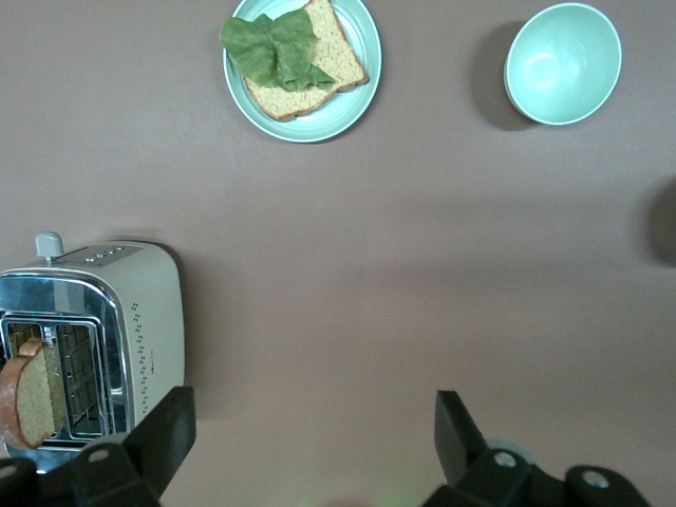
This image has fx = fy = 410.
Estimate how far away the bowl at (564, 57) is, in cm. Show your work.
Real span ~ 13.3 cm
Edge pixels: (514, 39), (612, 88)
Apparent span = sqrt((612 - 514)**2 + (88 - 39)**2) = 110 px
Distance from the camera = focal length * real span / apparent span = 410 * 13.3 / 110 = 49.6 cm
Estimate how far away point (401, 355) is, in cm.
62.7
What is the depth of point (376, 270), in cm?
59.8
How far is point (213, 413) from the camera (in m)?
0.654
